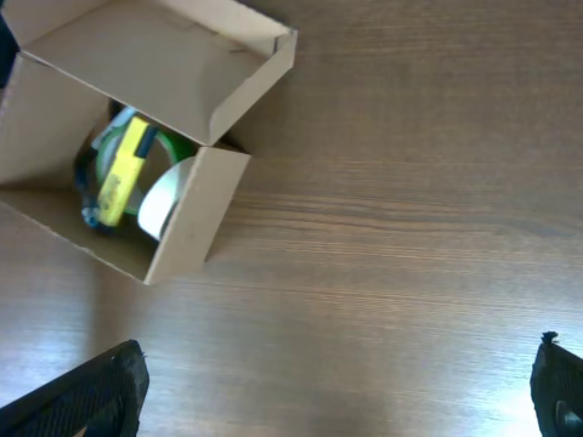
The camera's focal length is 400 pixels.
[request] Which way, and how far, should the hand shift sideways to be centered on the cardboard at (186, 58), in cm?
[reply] Roughly 14.8 centimeters to the left.
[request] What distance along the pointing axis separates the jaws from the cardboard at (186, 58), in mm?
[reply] 328 millimeters along the approach axis.
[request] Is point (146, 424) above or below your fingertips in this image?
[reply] Point (146, 424) appears below the fingertips in the image.
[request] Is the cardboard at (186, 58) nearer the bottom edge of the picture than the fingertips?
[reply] No.
